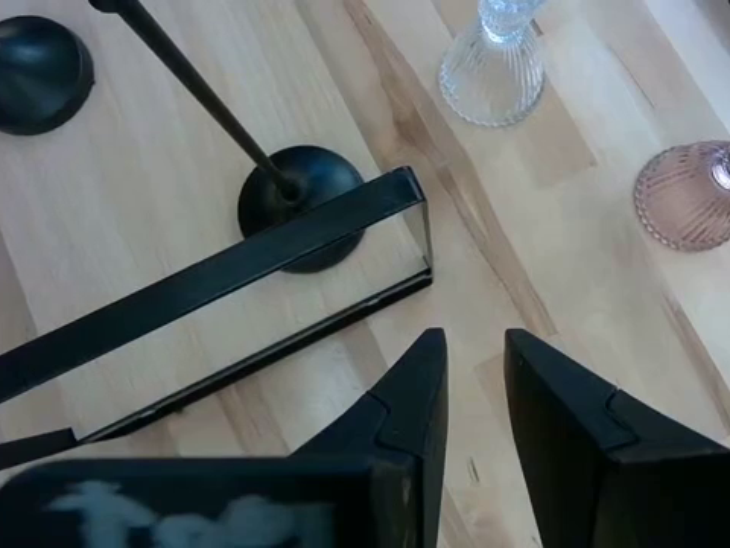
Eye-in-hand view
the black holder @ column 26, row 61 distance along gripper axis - 18.9 centimeters
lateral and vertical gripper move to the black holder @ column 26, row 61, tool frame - 22.7 centimeters left / 7.1 centimeters up
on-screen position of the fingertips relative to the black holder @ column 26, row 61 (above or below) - below
